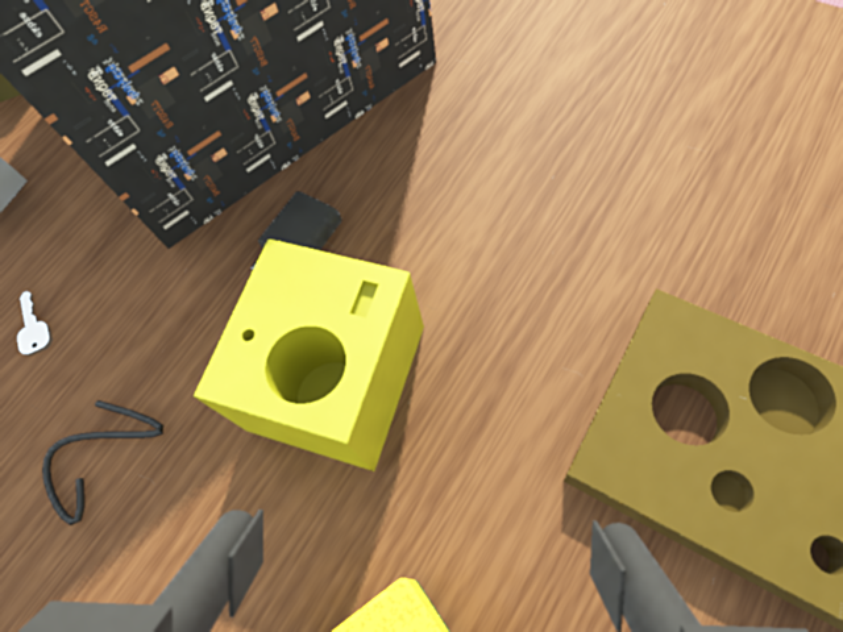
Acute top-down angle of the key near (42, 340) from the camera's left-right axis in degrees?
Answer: 65
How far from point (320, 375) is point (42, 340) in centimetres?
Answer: 18.4
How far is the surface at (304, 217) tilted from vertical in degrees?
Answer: 90
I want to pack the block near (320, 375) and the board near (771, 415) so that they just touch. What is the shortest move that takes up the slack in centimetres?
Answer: 9.5
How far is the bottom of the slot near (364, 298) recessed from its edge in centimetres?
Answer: 0.5
